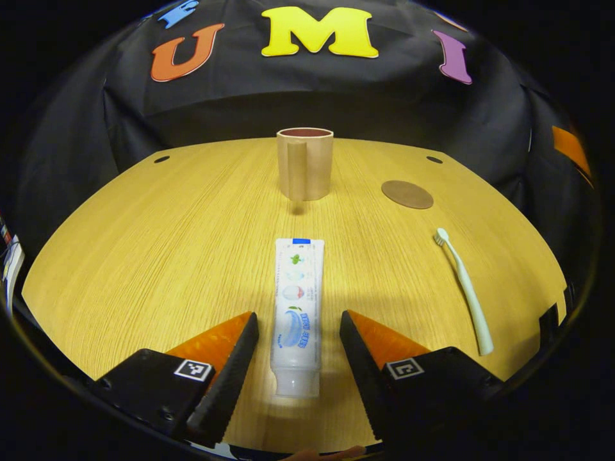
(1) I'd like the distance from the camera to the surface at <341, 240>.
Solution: 21.2 centimeters
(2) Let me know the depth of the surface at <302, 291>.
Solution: 15.0 centimeters
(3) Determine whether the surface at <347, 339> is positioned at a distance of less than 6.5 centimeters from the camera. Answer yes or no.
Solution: No
